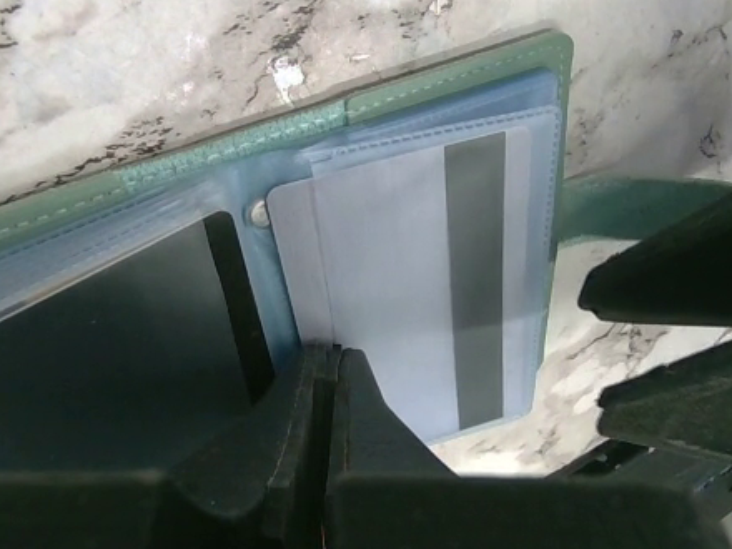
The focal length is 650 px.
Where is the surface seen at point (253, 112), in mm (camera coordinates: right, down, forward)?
(-20, -30, 119)

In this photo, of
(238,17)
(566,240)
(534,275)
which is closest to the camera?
(238,17)

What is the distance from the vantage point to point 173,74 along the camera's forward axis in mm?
108

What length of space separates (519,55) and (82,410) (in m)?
0.12

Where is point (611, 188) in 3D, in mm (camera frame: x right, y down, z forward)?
(66, -23, 177)

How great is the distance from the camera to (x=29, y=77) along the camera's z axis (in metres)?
0.10

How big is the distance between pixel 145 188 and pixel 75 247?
1.5cm

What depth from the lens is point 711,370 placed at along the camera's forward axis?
123 mm

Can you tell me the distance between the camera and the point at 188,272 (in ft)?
0.40

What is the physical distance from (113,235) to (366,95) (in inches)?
2.11

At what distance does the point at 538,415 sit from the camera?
0.23 m

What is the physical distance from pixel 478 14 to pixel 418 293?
61mm

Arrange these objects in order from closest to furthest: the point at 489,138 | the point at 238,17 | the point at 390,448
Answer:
the point at 390,448 < the point at 238,17 < the point at 489,138

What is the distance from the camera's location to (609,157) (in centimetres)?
18.0

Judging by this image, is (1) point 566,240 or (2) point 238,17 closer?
(2) point 238,17

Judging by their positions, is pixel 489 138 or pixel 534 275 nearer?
pixel 489 138

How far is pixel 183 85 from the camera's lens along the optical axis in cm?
11.0

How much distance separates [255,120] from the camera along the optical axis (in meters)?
0.12

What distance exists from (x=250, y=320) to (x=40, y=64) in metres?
0.06

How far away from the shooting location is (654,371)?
0.13m

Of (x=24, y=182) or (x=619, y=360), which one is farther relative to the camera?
(x=619, y=360)

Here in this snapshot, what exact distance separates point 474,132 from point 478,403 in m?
0.07

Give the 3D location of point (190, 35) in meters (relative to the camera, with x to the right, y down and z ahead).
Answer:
(-0.029, -0.039, 0.107)
